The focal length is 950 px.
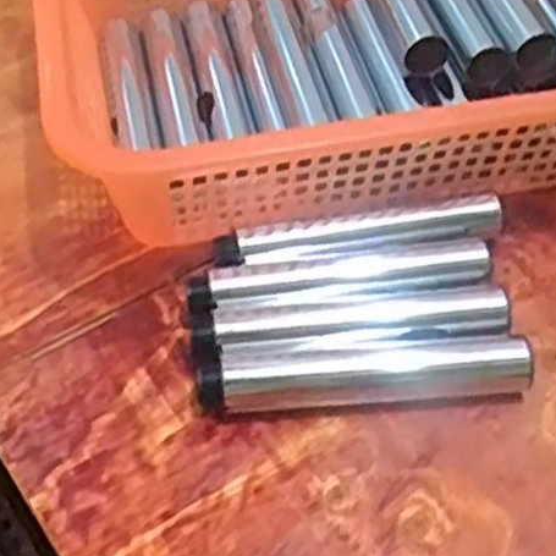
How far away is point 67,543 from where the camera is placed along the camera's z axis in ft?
1.311

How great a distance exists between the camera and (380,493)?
16.21 inches

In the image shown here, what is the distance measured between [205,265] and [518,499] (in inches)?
7.36

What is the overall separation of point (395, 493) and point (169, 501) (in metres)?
0.097

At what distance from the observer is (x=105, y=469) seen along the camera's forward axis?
42.0 cm

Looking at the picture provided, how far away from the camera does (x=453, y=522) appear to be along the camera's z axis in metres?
0.402

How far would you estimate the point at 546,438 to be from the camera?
43.0 centimetres

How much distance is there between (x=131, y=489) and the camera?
1.356 ft

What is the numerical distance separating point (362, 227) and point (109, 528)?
7.68 inches

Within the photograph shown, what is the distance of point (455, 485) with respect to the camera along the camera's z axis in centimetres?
41.3

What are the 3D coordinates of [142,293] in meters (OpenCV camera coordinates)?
(-0.069, 0.008, 0.485)

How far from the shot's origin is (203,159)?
43.1 centimetres

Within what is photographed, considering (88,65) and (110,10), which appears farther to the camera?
(110,10)

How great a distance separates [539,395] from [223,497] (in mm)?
153

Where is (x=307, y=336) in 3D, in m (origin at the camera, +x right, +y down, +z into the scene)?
(0.014, 0.027, 0.447)

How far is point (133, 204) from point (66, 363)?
0.269 feet

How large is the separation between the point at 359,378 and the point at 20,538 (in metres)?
0.659

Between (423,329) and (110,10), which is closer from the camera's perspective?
(423,329)

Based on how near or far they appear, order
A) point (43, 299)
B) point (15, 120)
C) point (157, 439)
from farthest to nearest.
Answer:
point (15, 120)
point (43, 299)
point (157, 439)

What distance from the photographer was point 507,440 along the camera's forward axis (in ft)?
1.405

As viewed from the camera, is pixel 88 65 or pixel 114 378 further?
pixel 88 65

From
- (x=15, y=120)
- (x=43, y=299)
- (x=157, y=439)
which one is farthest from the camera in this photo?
(x=15, y=120)

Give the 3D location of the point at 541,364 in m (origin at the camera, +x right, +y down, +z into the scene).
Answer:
(0.126, 0.041, 0.452)
